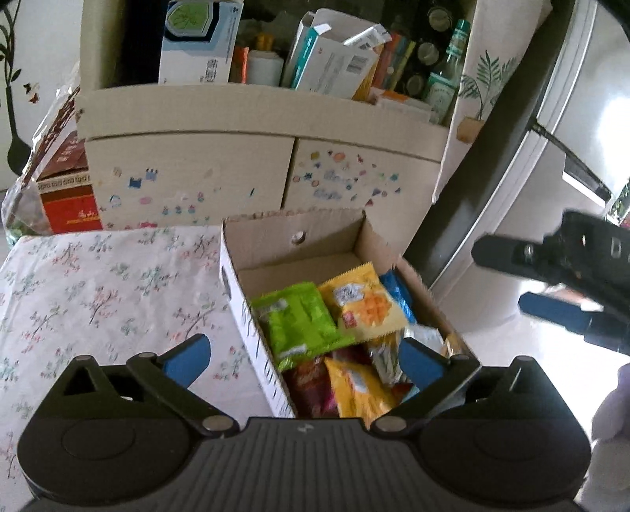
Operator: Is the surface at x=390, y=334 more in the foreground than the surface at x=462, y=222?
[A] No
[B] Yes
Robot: B
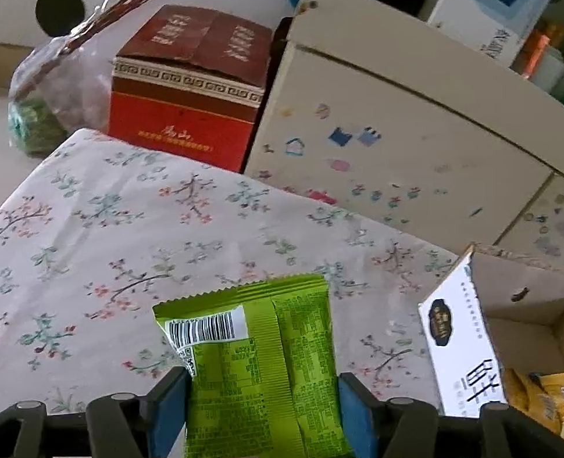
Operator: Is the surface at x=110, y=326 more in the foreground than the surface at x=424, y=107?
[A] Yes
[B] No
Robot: A
